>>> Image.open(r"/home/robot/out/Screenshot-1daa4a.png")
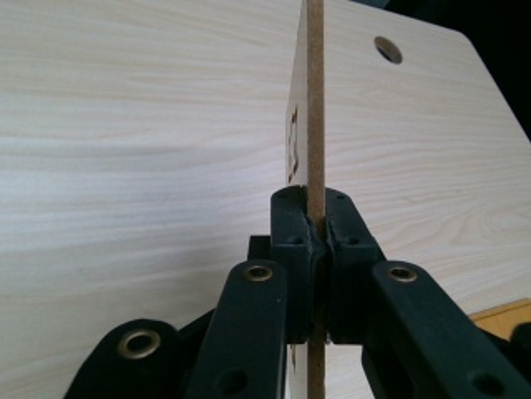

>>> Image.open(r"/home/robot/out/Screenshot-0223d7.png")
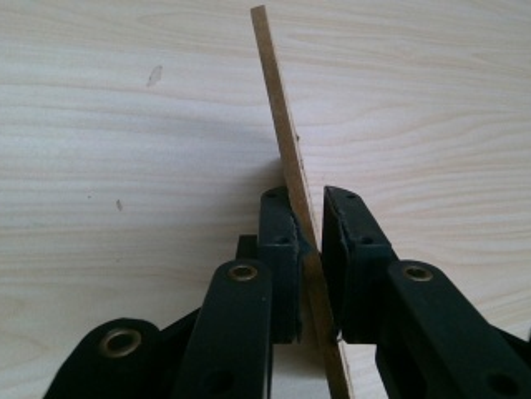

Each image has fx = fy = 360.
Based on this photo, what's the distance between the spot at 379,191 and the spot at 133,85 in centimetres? Roughly 16.9 centimeters in a straight line.
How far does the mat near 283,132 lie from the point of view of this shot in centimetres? The mat near 283,132 sits about 10.1 centimeters away.
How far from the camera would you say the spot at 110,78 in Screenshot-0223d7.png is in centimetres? Somewhere near 20.8 centimeters.
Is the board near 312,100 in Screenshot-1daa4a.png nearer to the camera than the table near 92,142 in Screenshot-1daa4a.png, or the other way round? Looks like the board.
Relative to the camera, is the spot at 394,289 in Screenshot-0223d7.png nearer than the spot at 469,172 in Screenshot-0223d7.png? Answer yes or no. yes
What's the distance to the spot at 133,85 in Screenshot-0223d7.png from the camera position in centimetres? Depth: 21.1 centimeters.
